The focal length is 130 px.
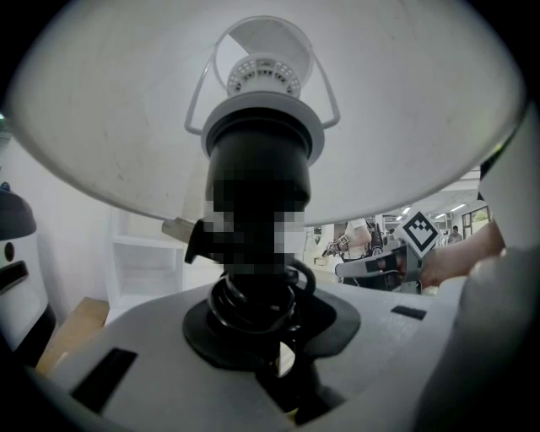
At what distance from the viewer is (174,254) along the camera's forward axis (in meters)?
0.56

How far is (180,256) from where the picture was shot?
45.8 cm

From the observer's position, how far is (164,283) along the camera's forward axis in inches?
18.96

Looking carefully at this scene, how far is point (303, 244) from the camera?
1.52 metres
